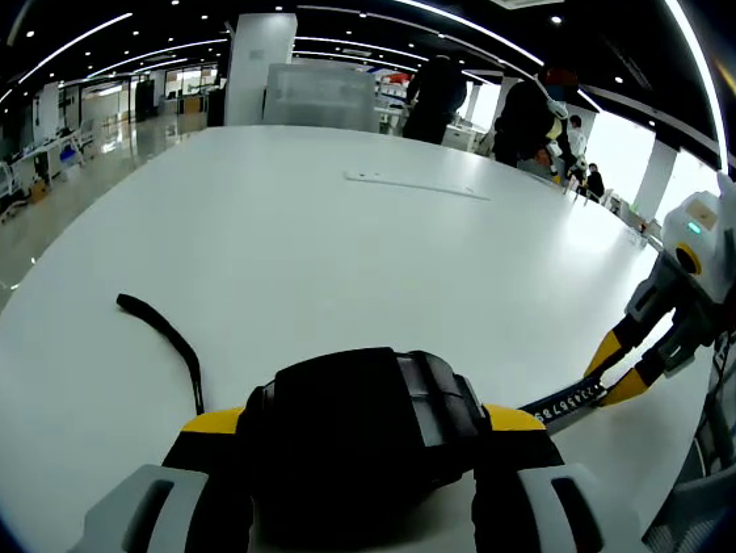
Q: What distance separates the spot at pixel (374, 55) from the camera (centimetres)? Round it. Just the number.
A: 504
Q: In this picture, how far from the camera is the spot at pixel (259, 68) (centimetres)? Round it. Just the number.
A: 327
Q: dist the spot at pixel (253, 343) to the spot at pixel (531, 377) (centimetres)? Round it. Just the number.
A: 21
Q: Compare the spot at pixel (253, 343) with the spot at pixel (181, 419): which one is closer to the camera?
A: spot at pixel (181, 419)
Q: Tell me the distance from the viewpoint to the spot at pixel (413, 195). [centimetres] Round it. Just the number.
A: 44
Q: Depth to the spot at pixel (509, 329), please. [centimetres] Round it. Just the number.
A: 22
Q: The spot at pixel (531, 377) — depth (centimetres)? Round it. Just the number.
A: 18
